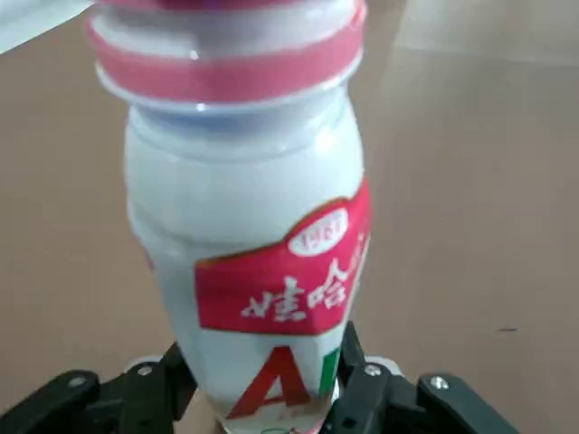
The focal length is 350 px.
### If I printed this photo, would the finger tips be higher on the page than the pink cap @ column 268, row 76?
No.

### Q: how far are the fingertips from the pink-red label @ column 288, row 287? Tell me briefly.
Roughly 98 mm.

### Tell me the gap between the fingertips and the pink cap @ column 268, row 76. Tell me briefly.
That's about 129 mm.

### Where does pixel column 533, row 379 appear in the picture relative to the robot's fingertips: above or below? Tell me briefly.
Pixel column 533, row 379 appears below the robot's fingertips in the picture.

